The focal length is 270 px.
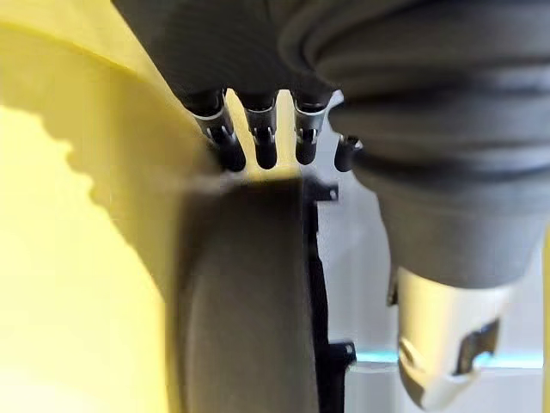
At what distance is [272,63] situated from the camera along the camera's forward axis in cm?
7.3

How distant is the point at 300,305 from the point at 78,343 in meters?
0.096

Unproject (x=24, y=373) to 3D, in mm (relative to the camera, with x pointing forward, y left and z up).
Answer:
(85, 82, -49)

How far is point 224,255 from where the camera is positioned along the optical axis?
138mm

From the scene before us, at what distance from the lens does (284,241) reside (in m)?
0.156

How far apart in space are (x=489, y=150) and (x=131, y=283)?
0.122 metres

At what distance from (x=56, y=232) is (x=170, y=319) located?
5.5 cm

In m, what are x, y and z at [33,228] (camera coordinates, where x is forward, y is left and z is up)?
(0.096, 0.088, -0.002)

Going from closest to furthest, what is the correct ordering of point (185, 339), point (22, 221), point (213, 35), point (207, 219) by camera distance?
point (213, 35) → point (22, 221) → point (185, 339) → point (207, 219)

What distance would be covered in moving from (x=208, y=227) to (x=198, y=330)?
5.0 cm

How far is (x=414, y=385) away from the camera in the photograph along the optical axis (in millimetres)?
77

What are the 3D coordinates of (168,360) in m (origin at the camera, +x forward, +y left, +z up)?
(0.113, 0.047, -0.058)

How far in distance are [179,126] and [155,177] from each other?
31 mm

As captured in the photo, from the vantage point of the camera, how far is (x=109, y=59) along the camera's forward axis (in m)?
0.123

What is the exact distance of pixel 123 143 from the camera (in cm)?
12.1

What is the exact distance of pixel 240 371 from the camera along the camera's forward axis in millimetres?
120

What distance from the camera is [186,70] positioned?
0.264 ft

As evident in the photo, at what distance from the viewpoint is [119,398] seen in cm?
9.8

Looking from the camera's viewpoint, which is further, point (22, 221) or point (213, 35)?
point (22, 221)

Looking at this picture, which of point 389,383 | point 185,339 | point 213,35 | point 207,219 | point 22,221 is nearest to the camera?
point 213,35

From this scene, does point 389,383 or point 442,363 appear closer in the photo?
point 442,363

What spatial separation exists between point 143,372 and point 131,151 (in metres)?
0.094
